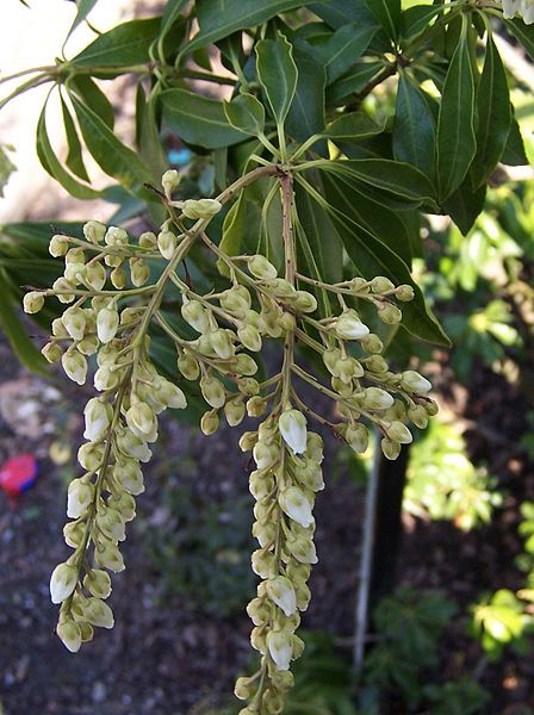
the green leaf at (457, 120) or the white bell-shaped flower at (293, 430) farther away: the green leaf
Euclidean distance the green leaf at (457, 120) to the white bell-shaped flower at (293, 430): 9.1cm
